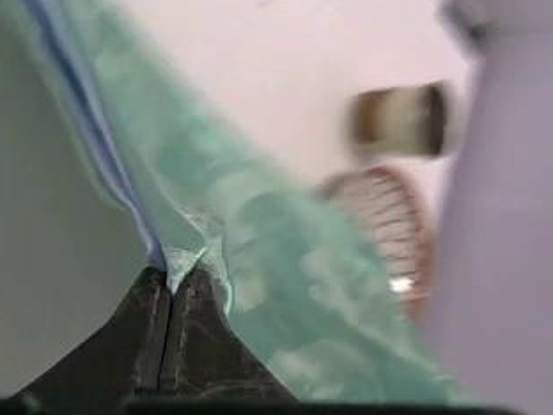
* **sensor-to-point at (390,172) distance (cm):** 81.8
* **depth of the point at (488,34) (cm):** 97.2
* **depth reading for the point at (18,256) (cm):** 46.5
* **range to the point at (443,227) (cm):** 92.9
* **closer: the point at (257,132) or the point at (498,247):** point at (257,132)
